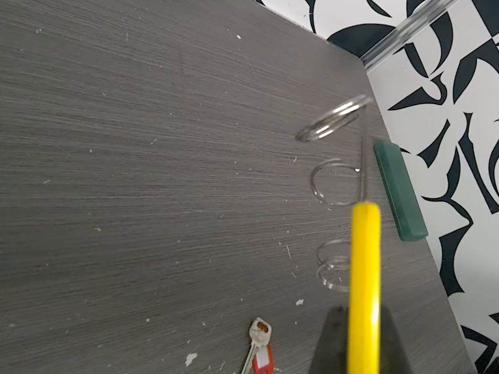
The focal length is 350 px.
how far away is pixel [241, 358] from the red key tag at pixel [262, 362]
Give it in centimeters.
2.4
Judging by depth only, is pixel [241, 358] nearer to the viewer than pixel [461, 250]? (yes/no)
Yes
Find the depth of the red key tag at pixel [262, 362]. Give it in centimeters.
38.7
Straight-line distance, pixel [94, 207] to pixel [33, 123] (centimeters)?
8.3
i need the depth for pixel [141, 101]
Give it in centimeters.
42.6
